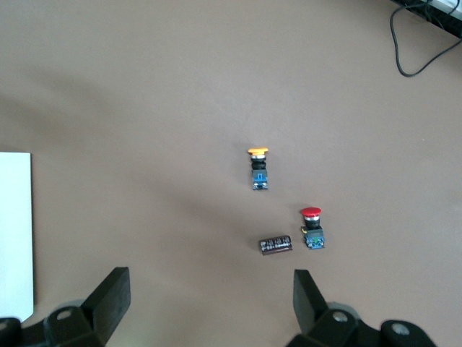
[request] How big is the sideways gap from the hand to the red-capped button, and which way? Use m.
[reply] Right by 0.167 metres
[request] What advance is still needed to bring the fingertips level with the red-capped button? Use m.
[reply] Around 0.376 metres
